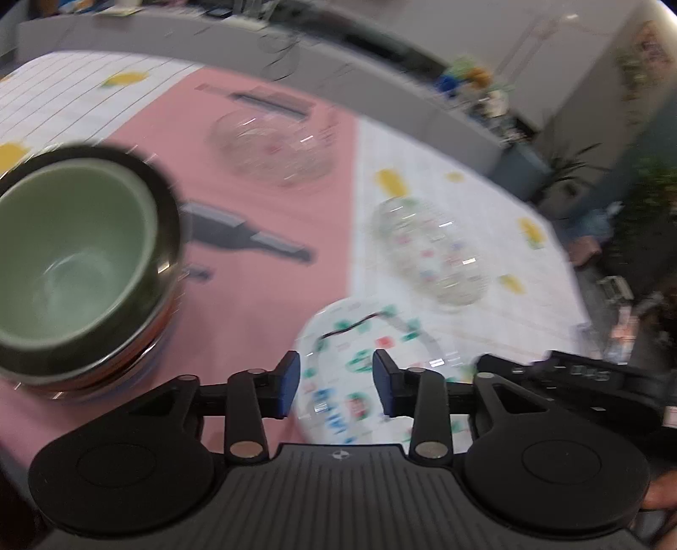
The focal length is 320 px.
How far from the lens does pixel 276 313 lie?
238 mm

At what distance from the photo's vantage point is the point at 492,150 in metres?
1.493

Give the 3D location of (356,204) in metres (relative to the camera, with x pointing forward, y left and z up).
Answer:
(0.359, -0.020, 0.090)

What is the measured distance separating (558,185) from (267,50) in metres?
2.168

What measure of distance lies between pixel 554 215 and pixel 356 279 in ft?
8.476

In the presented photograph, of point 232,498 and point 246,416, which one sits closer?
point 232,498

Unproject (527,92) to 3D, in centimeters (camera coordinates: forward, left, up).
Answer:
(138.9, -112.8, 114.0)

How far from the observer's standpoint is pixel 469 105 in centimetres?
141.3

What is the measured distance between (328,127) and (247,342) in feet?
1.196

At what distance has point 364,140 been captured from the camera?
46.5cm

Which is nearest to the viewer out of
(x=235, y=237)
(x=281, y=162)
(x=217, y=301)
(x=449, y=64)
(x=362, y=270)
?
(x=217, y=301)

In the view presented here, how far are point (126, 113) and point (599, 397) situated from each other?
0.533 metres

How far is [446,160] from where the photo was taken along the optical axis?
0.577m

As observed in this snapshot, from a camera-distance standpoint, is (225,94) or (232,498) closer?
(232,498)

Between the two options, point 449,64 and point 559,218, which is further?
point 559,218

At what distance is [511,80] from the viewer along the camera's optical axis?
1.354 meters

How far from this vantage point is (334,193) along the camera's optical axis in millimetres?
352

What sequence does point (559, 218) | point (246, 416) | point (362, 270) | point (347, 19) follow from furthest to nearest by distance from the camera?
1. point (559, 218)
2. point (347, 19)
3. point (362, 270)
4. point (246, 416)

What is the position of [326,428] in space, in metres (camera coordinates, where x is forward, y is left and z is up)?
(0.196, 0.008, -0.098)

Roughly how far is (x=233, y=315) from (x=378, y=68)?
1.557 meters

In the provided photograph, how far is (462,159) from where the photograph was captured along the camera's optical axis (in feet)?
5.128

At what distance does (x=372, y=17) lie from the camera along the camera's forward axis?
118.5cm

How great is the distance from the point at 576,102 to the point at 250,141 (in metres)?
2.123
